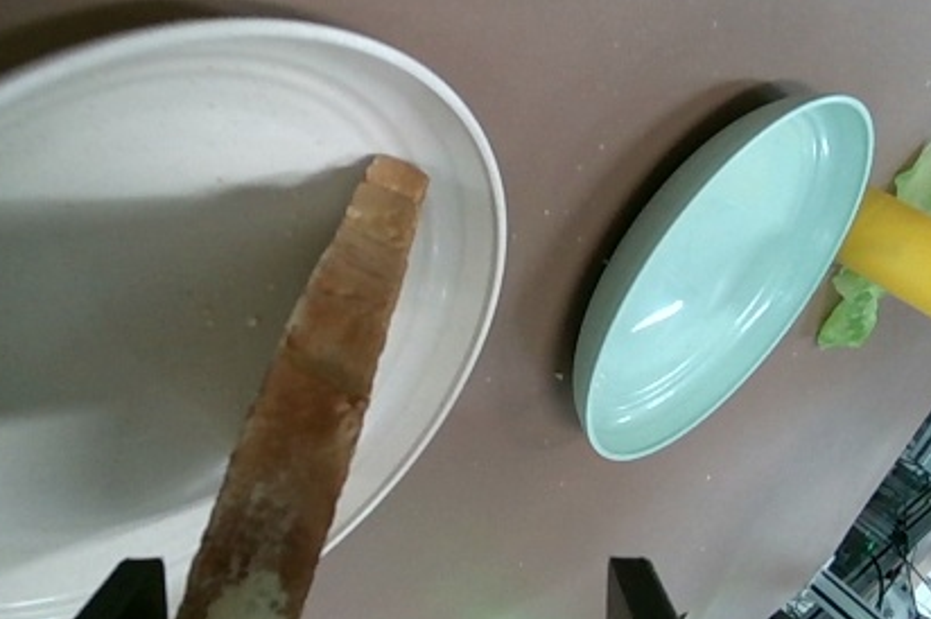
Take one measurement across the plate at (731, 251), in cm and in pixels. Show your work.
Physical size: about 18.7 cm
Opposite edges: (588, 432), (849, 97)
Size in the image = sqrt((849 - 588)^2 + (432 - 97)^2) = 425 px
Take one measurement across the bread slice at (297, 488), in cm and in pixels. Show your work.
Physical size: about 2.2 cm
Opposite edges: (229, 463), (335, 502)
Size in the image = sqrt((335 - 229)^2 + (502 - 463)^2) = 113 px
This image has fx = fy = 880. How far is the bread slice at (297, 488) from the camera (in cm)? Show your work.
Distance = focal length * physical size / size in the image = 880 * 2.2 / 113 = 17.1 cm
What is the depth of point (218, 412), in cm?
25.7
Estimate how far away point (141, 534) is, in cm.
26.0
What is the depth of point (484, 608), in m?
0.501
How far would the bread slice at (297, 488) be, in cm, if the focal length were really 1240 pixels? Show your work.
Distance = focal length * physical size / size in the image = 1240 * 2.2 / 113 = 24.1 cm
